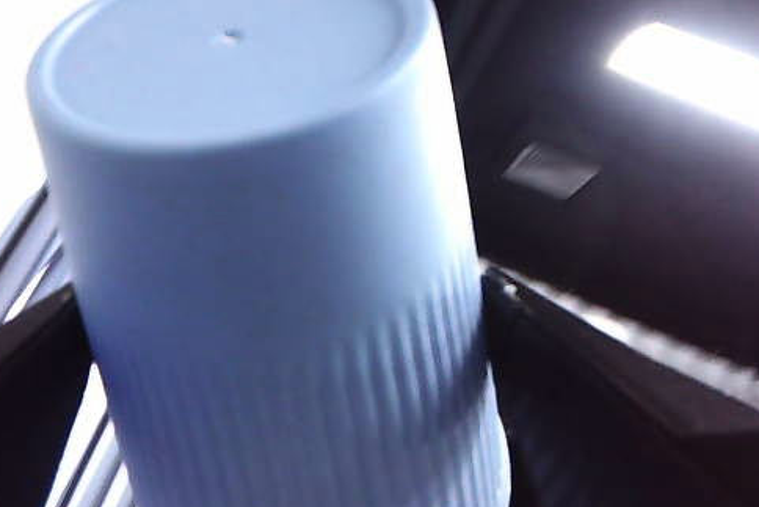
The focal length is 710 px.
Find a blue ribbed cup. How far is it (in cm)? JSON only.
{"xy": [243, 113], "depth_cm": 8.5}
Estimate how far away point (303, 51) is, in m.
0.09
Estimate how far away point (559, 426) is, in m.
0.10
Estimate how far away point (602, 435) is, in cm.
9.1
